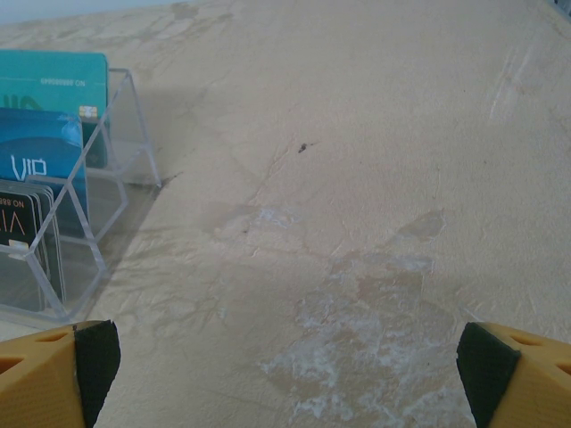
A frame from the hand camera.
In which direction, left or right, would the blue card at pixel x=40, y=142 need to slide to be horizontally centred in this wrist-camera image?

right

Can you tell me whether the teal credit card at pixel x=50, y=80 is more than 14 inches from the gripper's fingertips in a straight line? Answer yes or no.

no

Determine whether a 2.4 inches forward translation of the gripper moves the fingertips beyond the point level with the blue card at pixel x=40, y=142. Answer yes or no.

no

